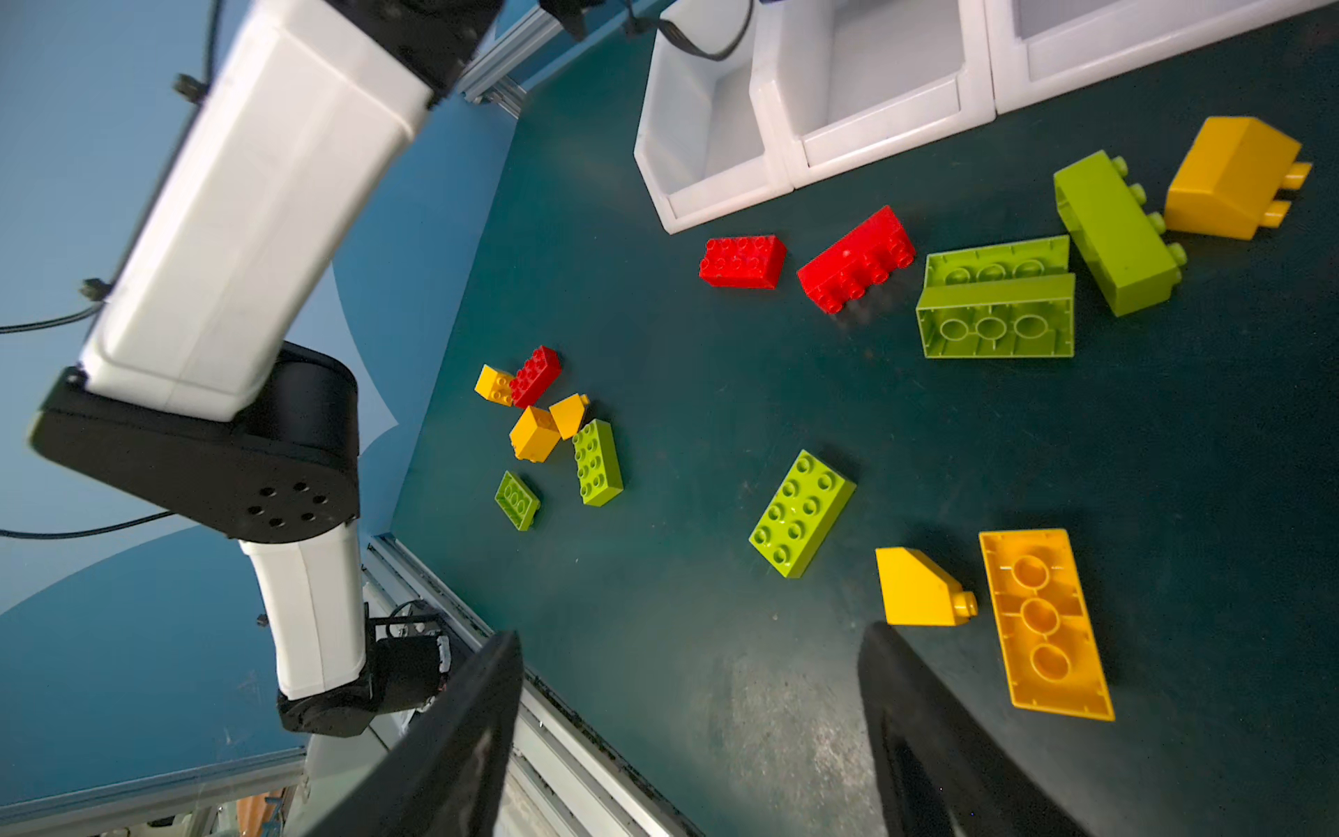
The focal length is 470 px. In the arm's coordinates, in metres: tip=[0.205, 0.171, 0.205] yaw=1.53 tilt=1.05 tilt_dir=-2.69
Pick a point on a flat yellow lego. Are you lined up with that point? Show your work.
Flat yellow lego: at (1044, 623)
Going straight down, the gripper lands at: (932, 642)
Offset right in the image ≈ 0.048 m
Offset up in the image ≈ 0.008 m
Image right, in the arm's axes = (cos(yaw), sin(yaw)) = (cos(1.53), sin(1.53)) = (0.041, 0.999)
Image up, in the arm's axes = (-sin(yaw), cos(yaw)) = (-0.999, 0.041)
Move = offset right × image right + offset up × image up = 0.048 × (0.041, 0.999) + 0.008 × (-0.999, 0.041) = (-0.006, 0.048) m
New position = tip + move = (0.205, 0.171) + (-0.006, 0.048) = (0.199, 0.219) m
Length of the move = √((-0.006)² + 0.048²) = 0.048 m
Lined up (within 0.02 m)? 0.048 ≥ 0.02, so no
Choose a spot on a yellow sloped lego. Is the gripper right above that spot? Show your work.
Yellow sloped lego: at (917, 588)
Going straight down, the gripper lands at: (932, 642)
Offset right in the image ≈ 0.005 m, after correcting for the viewing angle (in raw pixels, the point is left of the landing spot)
Offset up in the image ≈ 0.022 m
Image right, in the arm's axes = (cos(yaw), sin(yaw)) = (cos(1.53), sin(1.53)) = (0.041, 0.999)
Image up, in the arm's axes = (-sin(yaw), cos(yaw)) = (-0.999, 0.041)
Move = offset right × image right + offset up × image up = 0.005 × (0.041, 0.999) + 0.022 × (-0.999, 0.041) = (-0.022, 0.006) m
New position = tip + move = (0.205, 0.171) + (-0.022, 0.006) = (0.183, 0.177) m
Length of the move = √((-0.022)² + 0.006²) = 0.023 m
Lined up (within 0.02 m)? 0.023 ≥ 0.02, so no
